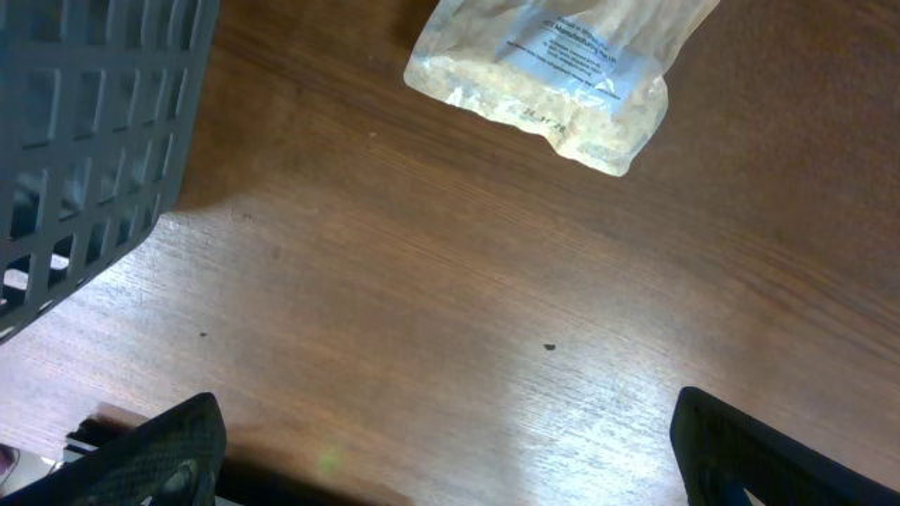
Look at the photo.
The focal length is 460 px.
How far past the fingertips, in the pointing direction, is the bag at (551, 65) (metres)?

About 0.186 m along the axis.

Looking at the wrist feed, should the fingers be moved up or down to point at the bag at (551, 65)?

Up in the wrist-cam view.

